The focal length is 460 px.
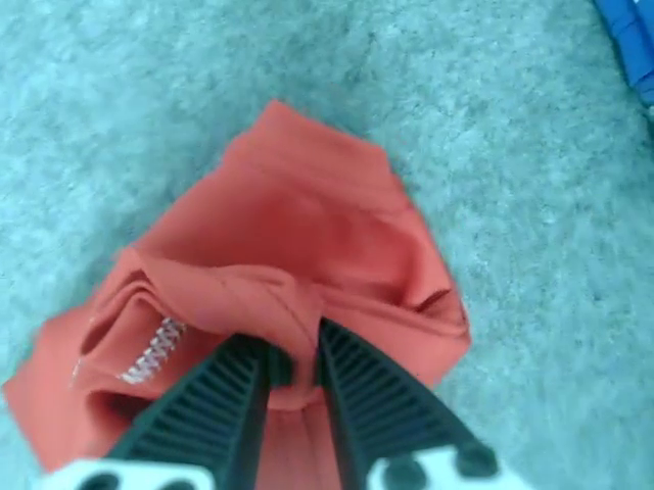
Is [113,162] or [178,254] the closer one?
[178,254]

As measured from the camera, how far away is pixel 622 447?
0.193m

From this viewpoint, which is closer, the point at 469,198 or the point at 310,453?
the point at 310,453

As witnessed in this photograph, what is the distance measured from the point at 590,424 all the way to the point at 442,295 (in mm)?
97

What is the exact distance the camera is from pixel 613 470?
0.633 feet

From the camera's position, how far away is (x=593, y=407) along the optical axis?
0.632 ft

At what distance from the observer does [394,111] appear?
19.0cm

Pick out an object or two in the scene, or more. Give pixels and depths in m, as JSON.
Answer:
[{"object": "red shirt", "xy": [307, 234], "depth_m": 0.156}]

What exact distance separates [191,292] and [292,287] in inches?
1.03

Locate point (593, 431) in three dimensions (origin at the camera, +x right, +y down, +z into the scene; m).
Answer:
(0.112, 0.077, 0.193)

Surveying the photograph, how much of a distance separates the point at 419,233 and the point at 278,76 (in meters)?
0.091

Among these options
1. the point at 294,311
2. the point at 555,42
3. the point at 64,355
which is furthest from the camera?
the point at 555,42

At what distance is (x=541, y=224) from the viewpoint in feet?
0.626

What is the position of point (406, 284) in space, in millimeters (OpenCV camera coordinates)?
(28, 13, 158)

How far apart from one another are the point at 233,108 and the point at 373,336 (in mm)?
110

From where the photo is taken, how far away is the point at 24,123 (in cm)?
19.4

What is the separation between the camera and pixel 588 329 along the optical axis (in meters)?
0.192

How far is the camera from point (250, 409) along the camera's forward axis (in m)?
0.097
